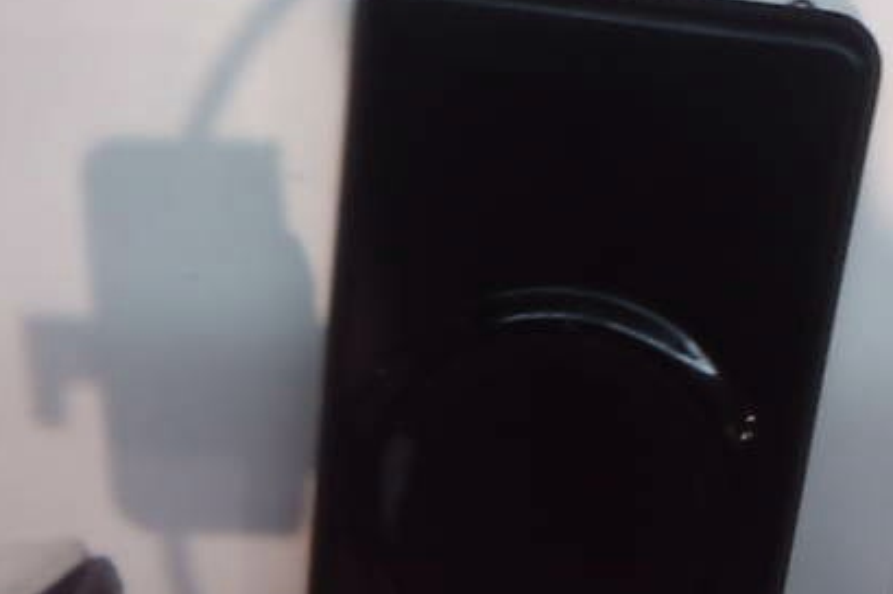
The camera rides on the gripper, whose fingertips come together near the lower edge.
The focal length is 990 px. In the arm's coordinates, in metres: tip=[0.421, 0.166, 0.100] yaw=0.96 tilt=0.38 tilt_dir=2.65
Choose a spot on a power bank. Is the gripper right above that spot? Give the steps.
Power bank: at (584, 370)
Where the gripper would land: (549, 411)
Gap right in the image ≈ 0.005 m
Gap up in the image ≈ 0.006 m
Image right, in the arm's axes = (cos(yaw), sin(yaw)) = (cos(0.96), sin(0.96)) = (0.574, 0.819)
Image up, in the arm's axes = (-sin(yaw), cos(yaw)) = (-0.819, 0.574)
Move = gap right × image right + gap up × image up = 0.005 × (0.574, 0.819) + 0.006 × (-0.819, 0.574) = (-0.002, 0.008) m
Target = tip + move = (0.421, 0.166) + (-0.002, 0.008) = (0.419, 0.174) m
Distance to move = √((-0.002)² + 0.008²) = 0.008 m
Lined up (within 0.02 m)? 0.008 < 0.02, so yes
